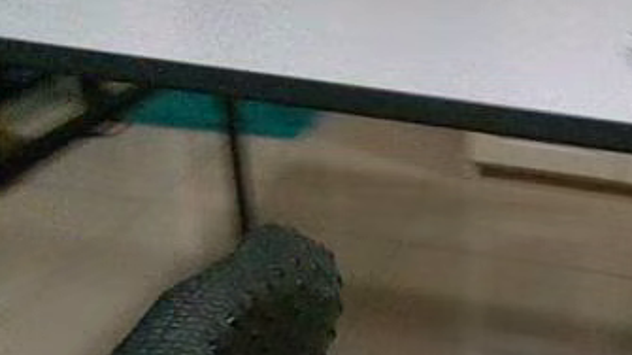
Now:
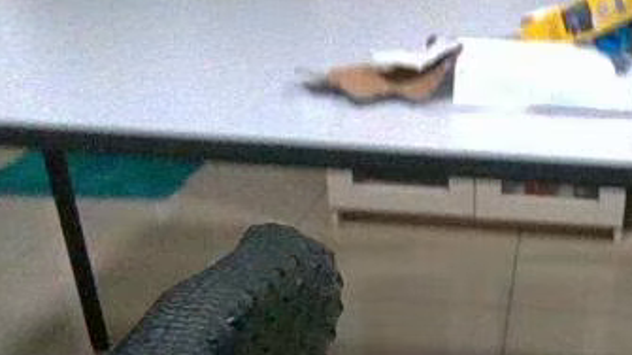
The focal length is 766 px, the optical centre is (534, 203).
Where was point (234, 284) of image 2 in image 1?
on the gripper
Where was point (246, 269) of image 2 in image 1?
on the gripper
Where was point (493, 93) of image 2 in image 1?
out of view
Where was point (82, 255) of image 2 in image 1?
[247, 200]
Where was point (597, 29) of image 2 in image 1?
out of view
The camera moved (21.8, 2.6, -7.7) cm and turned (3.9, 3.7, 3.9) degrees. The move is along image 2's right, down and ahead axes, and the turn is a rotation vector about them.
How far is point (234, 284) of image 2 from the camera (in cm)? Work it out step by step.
In image 1: it moves with the camera, so can't triangulate
Depth ≈ 7.7 cm
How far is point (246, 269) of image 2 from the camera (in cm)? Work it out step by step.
In image 1: it moves with the camera, so can't triangulate
Depth ≈ 8.1 cm
